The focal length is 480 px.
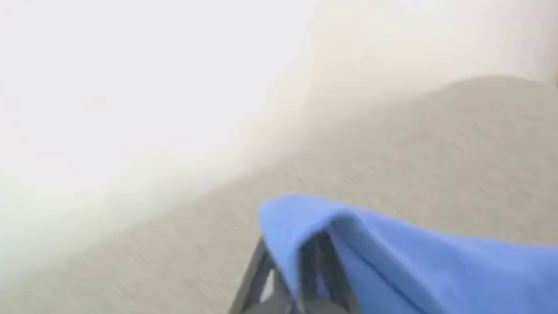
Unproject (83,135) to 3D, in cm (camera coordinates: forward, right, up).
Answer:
(40.8, -16.2, 1.7)

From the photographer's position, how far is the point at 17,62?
349 mm

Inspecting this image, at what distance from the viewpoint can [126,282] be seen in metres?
0.28

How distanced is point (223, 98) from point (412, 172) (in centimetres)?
20.6

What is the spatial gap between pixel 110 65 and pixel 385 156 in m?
0.23

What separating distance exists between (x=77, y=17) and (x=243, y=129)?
19.9 cm

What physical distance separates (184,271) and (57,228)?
0.691 feet

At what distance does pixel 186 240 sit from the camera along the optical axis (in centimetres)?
30.6

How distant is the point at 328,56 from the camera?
0.53 m

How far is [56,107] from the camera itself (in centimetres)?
38.2

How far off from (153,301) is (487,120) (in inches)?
12.45

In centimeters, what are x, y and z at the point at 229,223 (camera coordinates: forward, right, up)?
(31.6, -3.3, -4.5)

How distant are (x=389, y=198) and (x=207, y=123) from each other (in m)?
0.22

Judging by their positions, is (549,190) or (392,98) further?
(392,98)

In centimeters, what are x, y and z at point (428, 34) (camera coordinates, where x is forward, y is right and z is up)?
(60.7, 19.1, 15.7)

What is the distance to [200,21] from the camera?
414 millimetres

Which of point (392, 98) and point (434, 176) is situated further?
point (392, 98)

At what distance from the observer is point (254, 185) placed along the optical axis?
0.35 m

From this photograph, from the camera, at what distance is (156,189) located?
1.573ft

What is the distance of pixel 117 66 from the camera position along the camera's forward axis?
39.3 cm
